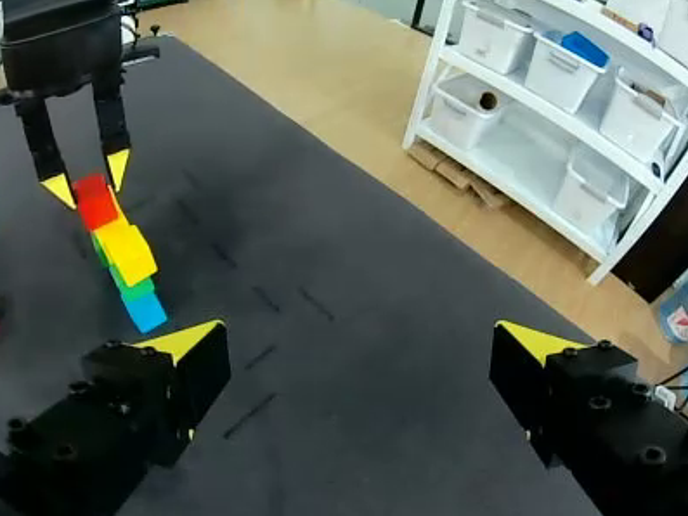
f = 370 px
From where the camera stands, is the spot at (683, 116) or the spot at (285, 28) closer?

the spot at (683, 116)

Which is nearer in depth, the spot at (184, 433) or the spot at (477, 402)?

the spot at (184, 433)

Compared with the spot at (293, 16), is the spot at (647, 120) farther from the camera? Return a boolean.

false

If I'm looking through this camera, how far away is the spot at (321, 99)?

1856 mm

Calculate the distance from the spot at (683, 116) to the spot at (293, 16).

2916 mm

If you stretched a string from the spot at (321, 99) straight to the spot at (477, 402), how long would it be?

1859 mm

